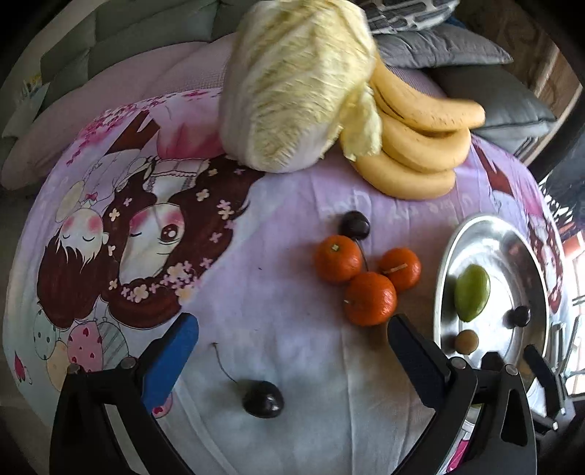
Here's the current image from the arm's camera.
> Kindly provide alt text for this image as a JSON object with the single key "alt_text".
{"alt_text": "Bananas and small round fruit-like items on a cartoon-print cloth, with a metal dish at the right and dark gripper fingers in the foreground."}
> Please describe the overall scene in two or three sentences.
A surface covered with a cloth printed with cartoon figures and flowers holds a bunch of bananas, several small round orange-red items and dark round items with stems. A round metal dish on the right contains a green oval item and a few smaller ones, while a large cream and golden crumpled object stands near the bananas. Dark gripper fingers appear along the lower edge, and a sofa with cushions is visible in the background.
> At what distance from the camera does the steel bowl located at (444, 270) appear, in cm? Round it.
The camera is 15 cm from the steel bowl located at (444, 270).
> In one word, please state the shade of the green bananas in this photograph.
Yellow
